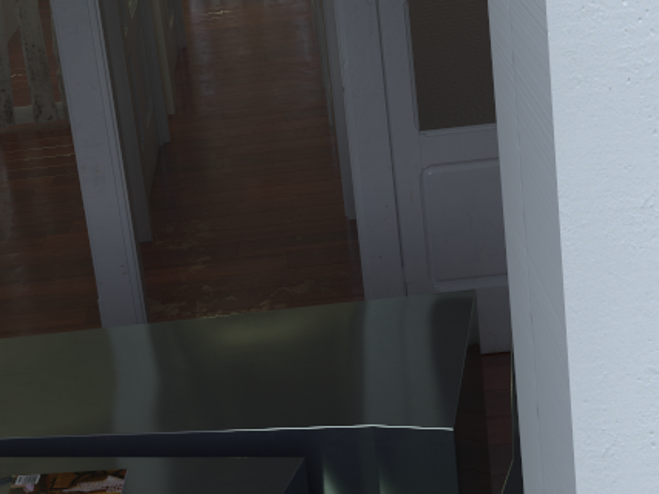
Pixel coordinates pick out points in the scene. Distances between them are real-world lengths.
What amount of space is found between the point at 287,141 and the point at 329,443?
12.1ft

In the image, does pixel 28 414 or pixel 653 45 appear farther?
pixel 28 414

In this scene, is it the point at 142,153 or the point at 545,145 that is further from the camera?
the point at 142,153

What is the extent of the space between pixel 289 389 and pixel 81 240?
277 cm

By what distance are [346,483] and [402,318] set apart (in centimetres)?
47

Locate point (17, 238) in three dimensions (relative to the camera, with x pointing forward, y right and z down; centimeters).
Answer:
(554, -127, -3)

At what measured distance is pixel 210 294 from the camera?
192 inches

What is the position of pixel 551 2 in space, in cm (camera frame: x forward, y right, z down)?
(94, 15, -17)

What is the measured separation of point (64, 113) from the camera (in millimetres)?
6905

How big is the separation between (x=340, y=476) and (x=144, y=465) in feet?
1.28

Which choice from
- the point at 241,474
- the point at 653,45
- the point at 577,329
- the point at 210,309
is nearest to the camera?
the point at 653,45

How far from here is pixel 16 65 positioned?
812 cm

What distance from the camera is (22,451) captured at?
2.80 metres

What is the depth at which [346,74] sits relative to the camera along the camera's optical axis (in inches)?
155

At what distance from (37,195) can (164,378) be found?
3.22m

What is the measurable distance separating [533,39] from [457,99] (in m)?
3.24

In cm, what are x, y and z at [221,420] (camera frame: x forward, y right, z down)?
(278, -22, 34)

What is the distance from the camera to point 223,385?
2.91 m

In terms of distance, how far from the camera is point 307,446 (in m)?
2.74

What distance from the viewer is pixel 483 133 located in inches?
158

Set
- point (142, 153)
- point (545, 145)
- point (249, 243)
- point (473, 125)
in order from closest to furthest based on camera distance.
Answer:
point (545, 145), point (473, 125), point (249, 243), point (142, 153)

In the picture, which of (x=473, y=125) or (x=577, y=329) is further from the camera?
(x=473, y=125)

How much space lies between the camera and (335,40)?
5.11 meters
